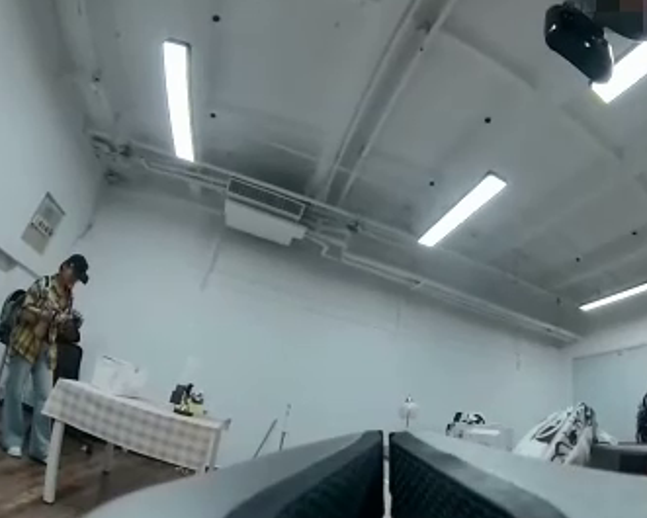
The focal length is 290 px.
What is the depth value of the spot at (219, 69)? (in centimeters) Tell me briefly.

Close to 254 cm.

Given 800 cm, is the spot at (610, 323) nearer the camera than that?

yes

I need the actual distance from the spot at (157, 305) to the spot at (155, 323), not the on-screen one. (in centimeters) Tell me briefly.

About 21 cm apart.

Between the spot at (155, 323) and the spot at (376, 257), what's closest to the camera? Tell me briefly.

The spot at (155, 323), it seems.

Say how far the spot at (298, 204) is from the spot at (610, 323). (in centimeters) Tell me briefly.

About 567 cm apart.

